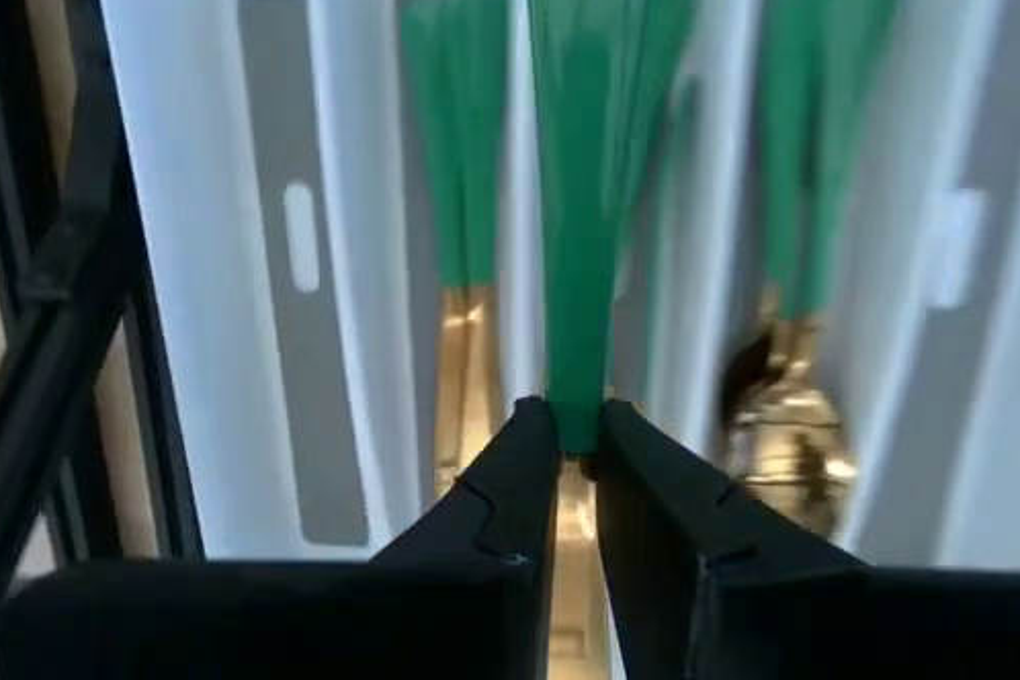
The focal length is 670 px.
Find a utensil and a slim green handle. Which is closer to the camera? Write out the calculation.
Utensil: at (791, 461), depth: about 22.9 cm
Slim green handle: at (785, 66), depth: about 19.1 cm
Comparison: 19.1 < 22.9
Answer: slim green handle
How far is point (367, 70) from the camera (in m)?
0.201
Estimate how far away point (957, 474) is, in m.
0.238
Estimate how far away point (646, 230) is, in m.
0.215
